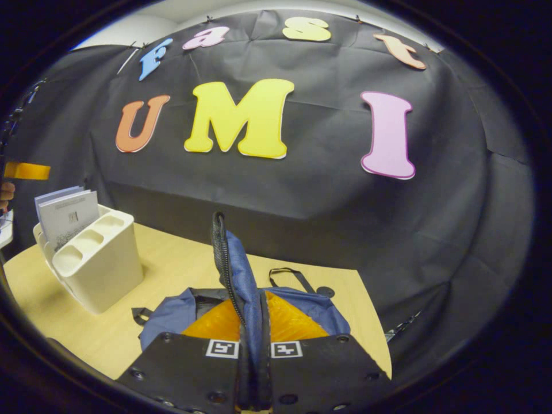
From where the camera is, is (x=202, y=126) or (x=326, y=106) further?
(x=202, y=126)

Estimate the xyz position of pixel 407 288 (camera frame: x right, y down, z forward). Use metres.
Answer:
(0.517, 0.324, 0.521)

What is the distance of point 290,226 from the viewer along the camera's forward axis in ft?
1.866

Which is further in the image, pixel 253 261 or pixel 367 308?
pixel 253 261

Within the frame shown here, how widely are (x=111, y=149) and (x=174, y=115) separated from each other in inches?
17.49

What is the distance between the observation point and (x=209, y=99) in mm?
530

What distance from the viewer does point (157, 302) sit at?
1.017ft

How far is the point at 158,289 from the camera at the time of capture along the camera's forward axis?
353 mm

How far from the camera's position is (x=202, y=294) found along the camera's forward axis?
344 mm

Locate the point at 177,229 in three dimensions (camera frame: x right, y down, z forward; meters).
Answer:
(-0.369, 0.089, 0.643)

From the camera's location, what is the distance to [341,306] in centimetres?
41.4

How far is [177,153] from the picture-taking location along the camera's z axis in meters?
0.583

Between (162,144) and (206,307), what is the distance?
2.119 feet

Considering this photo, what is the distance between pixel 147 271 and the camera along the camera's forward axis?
408mm

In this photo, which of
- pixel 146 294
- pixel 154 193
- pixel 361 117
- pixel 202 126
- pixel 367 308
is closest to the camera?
pixel 146 294

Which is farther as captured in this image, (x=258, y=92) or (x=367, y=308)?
(x=258, y=92)

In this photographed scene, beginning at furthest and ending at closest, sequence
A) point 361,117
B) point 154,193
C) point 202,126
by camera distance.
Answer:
1. point 154,193
2. point 202,126
3. point 361,117

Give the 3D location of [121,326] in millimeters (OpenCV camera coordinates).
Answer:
(-302, 265, 196)

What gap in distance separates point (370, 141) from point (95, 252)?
71.1 cm

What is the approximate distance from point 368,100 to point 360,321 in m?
0.693

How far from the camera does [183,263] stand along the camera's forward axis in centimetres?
49.5

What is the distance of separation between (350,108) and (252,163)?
0.359 m

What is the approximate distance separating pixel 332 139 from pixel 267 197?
272 mm
